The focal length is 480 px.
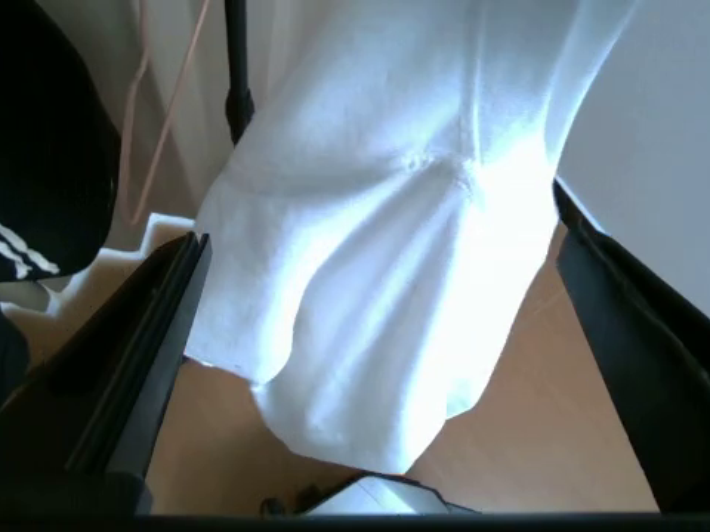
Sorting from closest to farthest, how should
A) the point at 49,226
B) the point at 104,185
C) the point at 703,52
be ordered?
the point at 49,226
the point at 104,185
the point at 703,52

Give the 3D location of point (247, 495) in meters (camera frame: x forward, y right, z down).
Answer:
(1.120, -0.248, 0.538)

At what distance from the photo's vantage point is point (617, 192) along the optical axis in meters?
1.31

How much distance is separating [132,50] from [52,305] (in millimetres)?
711

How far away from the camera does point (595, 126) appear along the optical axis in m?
1.26

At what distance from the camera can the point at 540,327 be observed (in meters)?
1.40

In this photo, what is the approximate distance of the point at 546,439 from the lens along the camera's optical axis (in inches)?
50.82

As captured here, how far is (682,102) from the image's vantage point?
1.06m

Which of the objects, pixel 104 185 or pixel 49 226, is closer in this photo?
pixel 49 226

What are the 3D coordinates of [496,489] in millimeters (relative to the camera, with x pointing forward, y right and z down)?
(1222, 362, 571)

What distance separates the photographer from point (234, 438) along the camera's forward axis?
1156mm

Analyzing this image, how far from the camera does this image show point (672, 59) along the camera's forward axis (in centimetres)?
103.9

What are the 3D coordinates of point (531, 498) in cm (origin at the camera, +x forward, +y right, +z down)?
(122.9, 45.5, 59.7)

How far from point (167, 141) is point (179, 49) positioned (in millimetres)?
188

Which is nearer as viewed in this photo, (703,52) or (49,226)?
(49,226)

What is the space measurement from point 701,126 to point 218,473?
52.94 inches

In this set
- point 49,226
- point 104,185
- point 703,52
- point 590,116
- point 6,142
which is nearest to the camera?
point 6,142

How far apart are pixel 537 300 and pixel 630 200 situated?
369mm

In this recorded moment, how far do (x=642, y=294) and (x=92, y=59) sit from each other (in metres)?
0.79

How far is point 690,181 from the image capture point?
1.14 m

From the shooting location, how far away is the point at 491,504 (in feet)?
3.93

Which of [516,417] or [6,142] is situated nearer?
[6,142]

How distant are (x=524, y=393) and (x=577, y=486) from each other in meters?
0.27
